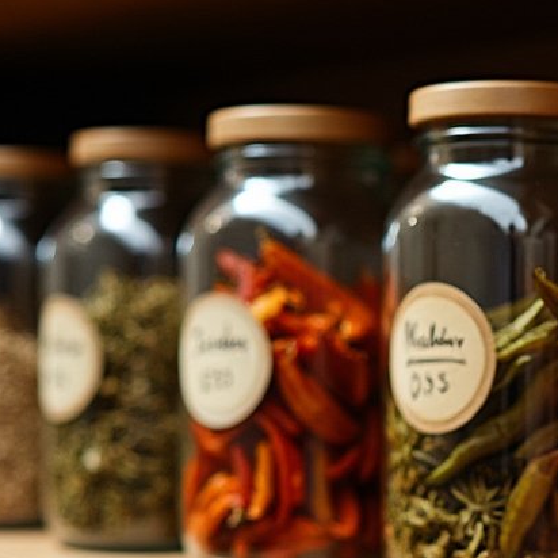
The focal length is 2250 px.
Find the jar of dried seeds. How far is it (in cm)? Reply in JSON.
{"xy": [115, 336], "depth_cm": 89.7}
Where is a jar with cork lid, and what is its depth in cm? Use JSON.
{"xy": [496, 350], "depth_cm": 74.2}
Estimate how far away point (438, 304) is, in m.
0.749
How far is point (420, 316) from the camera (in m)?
0.752
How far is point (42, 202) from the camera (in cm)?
100.6
